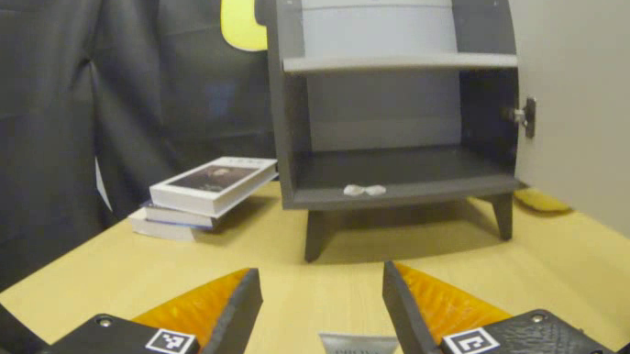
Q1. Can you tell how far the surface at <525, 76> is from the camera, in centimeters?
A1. 32.8 cm

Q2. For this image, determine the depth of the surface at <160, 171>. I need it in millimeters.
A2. 1037 mm

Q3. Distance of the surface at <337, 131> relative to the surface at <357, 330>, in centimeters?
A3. 51.0 cm

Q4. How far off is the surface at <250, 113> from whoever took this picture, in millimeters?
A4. 928 mm

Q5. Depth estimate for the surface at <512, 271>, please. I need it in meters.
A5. 0.387 m

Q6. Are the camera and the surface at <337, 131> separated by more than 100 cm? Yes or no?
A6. no

